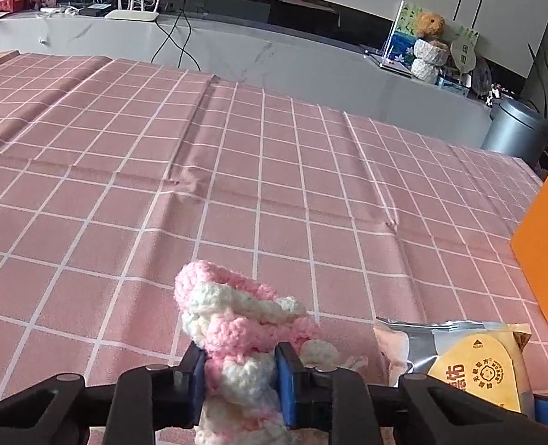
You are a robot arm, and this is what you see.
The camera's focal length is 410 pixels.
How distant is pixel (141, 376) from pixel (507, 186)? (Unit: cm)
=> Looks like 54.7 centimetres.
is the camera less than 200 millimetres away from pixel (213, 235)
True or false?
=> false
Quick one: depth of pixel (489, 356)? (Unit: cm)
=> The camera is 15.9 centimetres from pixel (489, 356).
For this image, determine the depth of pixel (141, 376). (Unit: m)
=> 0.088 metres from the camera.
